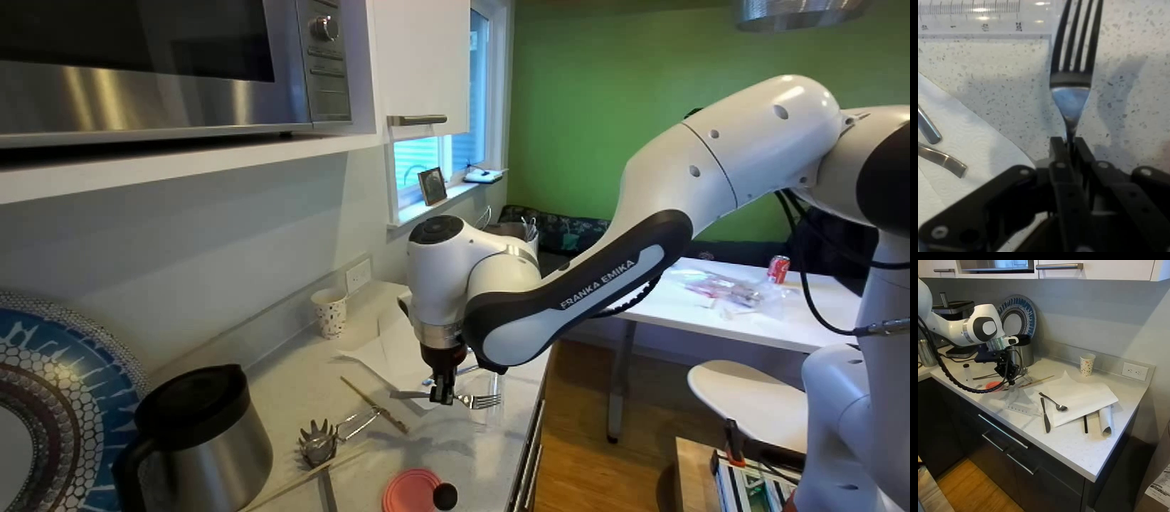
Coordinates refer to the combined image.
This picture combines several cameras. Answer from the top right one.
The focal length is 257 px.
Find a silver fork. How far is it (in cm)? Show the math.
Position in the image: (1070, 92)
Endpoints: (1050, 70), (1092, 76)
Size in pixels = sqrt((1092 - 1050)^2 + (76 - 70)^2) = 42 px
Real size ≈ 2.5 cm
Depth = focal length * real size / size in pixels = 257 * 2.5 / 42 = 15.3 cm
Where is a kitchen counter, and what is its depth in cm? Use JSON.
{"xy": [1161, 42], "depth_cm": 19.6}
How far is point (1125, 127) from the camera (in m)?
0.223
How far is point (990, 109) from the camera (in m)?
0.245
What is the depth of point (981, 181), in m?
0.274
